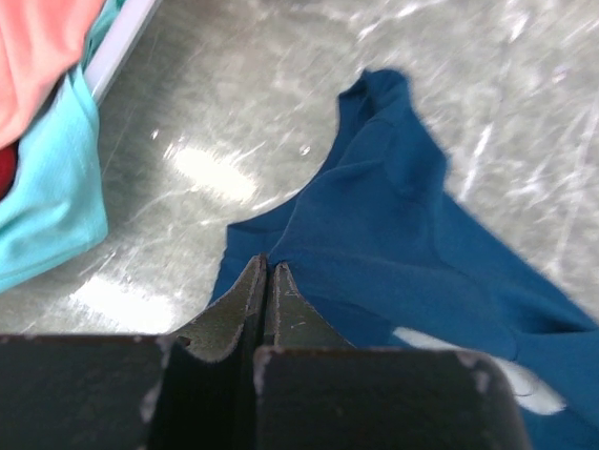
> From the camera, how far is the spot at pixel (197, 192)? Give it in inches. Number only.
13.3
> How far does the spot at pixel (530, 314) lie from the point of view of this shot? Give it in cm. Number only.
34.7
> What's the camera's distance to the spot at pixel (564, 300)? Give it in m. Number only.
0.363
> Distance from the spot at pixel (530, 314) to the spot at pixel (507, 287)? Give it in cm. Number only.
3.6
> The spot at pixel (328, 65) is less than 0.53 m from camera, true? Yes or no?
yes
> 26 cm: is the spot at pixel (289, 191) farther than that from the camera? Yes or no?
yes
